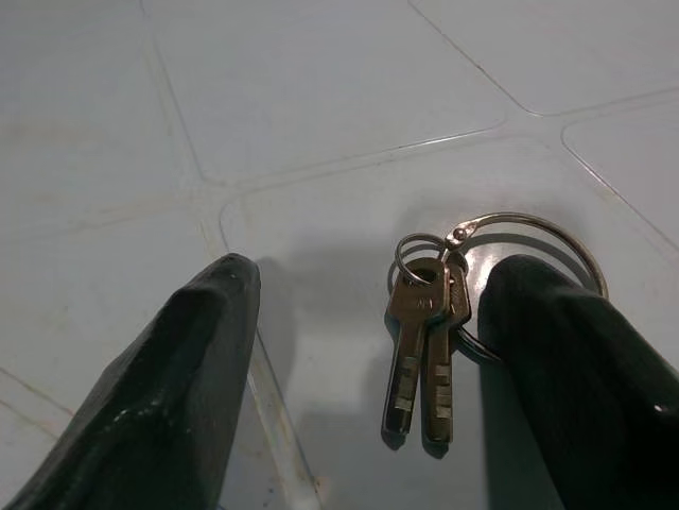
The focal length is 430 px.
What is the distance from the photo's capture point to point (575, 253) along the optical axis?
112 mm

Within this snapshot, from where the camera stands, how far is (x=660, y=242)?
0.367ft

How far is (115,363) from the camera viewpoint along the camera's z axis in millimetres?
64

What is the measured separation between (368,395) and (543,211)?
7.2 cm

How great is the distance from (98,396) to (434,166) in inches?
4.21

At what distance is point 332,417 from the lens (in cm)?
9.1

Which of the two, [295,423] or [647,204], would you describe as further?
[647,204]

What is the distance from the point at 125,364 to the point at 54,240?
0.081 m

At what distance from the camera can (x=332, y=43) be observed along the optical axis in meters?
0.174

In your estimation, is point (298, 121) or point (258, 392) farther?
point (298, 121)

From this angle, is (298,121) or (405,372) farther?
(298,121)

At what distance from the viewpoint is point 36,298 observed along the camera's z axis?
0.112 metres

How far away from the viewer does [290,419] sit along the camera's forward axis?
3.60 inches

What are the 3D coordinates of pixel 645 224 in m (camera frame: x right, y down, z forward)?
(0.084, -0.007, 0.116)

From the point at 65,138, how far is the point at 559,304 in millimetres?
159

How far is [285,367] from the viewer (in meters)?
0.098

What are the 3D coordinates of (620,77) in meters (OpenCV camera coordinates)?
(0.103, -0.063, 0.155)

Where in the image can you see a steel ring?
(465, 233)
